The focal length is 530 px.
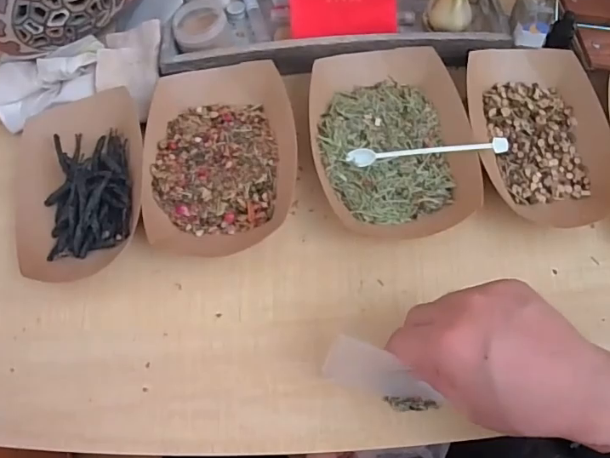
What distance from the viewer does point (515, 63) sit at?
1.415ft

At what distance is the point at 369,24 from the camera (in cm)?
44.5

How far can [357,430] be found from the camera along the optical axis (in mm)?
347

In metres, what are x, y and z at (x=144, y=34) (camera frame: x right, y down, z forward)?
(-0.147, -0.183, 0.448)

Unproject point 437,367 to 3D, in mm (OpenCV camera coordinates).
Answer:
(71, 73, 268)

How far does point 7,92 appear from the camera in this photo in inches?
17.28

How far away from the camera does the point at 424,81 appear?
43.1cm

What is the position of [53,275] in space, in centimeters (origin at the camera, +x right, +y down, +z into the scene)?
(-20.2, 3.4, 38.7)

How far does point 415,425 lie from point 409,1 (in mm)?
390

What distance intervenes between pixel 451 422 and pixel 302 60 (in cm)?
31.1

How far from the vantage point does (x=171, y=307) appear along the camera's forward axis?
15.43 inches

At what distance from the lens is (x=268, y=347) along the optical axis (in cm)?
37.6

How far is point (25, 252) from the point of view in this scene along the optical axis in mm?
389

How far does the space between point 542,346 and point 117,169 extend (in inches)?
13.61

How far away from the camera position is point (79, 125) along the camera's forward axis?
44.8 centimetres
